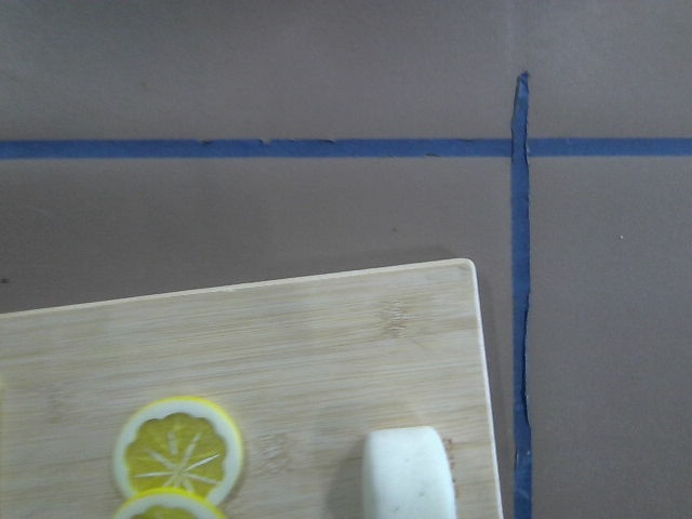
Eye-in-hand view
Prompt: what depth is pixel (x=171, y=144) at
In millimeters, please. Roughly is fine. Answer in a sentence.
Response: Along the camera's viewing axis, pixel (x=171, y=144) is 258 millimeters out.

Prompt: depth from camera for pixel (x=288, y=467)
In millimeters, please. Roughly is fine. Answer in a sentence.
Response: From where the picture was taken, pixel (x=288, y=467) is about 241 millimeters away.

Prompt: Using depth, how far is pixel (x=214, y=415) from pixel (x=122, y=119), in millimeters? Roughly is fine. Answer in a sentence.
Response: The direct distance between pixel (x=214, y=415) and pixel (x=122, y=119) works out to 156 millimeters.

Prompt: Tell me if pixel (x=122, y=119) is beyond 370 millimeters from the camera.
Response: no

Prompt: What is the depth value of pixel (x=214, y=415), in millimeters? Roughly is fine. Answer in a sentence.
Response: In camera coordinates, pixel (x=214, y=415) has a depth of 238 millimeters.

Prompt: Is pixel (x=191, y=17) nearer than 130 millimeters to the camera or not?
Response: no

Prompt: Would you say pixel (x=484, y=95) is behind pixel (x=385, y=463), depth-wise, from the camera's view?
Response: yes

